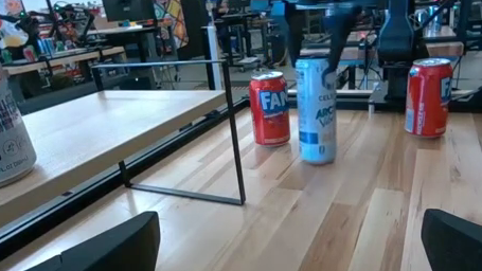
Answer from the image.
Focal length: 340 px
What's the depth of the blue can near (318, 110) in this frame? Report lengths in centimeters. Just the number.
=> 49.2
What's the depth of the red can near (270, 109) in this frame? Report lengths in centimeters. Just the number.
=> 57.7
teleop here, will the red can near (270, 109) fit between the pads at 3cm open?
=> no
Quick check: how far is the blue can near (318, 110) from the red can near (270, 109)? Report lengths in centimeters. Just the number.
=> 10.9
